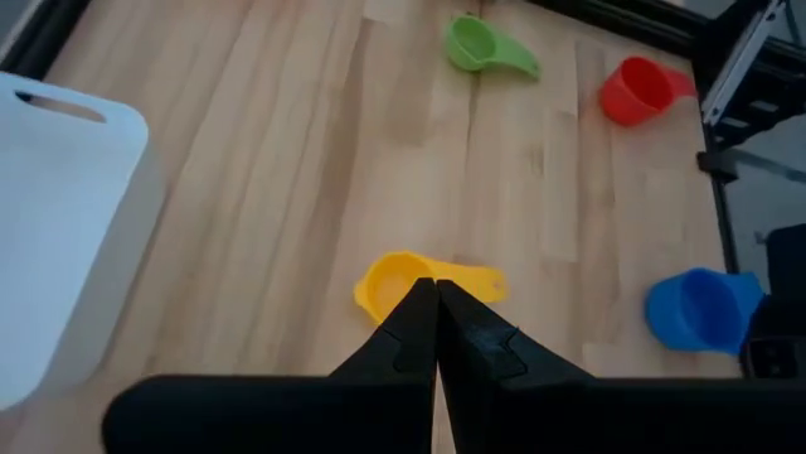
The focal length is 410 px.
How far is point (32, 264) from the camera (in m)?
0.296
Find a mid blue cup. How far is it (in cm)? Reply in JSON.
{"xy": [703, 302], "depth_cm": 42.4}
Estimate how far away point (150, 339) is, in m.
0.304
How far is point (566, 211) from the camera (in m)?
0.442
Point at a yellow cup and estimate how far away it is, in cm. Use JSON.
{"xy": [393, 275], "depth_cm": 34.7}
